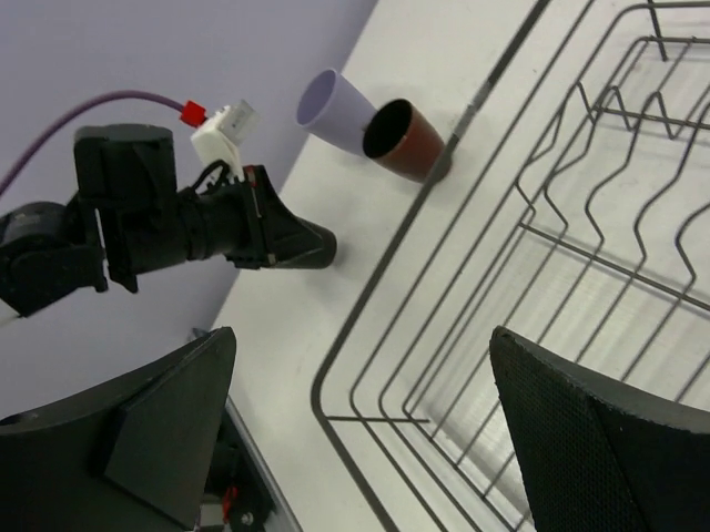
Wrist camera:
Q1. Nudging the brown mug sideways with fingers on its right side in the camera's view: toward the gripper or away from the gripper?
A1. toward the gripper

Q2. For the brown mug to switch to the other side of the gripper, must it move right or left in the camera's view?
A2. left

